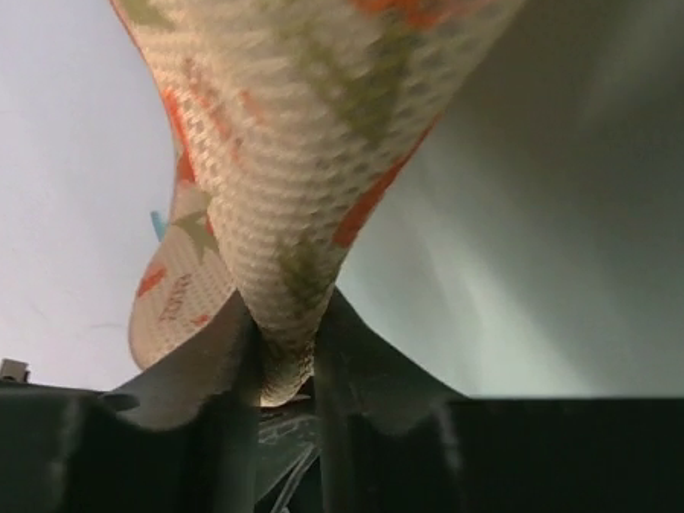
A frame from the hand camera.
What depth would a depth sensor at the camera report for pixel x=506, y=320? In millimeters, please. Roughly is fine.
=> about 165 millimeters
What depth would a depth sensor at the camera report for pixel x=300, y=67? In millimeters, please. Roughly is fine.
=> about 70 millimeters
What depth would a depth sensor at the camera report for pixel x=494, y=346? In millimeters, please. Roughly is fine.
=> about 179 millimeters
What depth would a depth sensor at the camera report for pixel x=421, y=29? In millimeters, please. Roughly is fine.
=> about 65 millimeters
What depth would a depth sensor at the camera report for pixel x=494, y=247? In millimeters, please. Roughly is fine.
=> about 153 millimeters
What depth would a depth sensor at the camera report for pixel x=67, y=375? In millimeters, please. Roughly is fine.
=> about 772 millimeters
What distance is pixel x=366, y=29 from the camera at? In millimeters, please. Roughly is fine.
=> about 64 millimeters
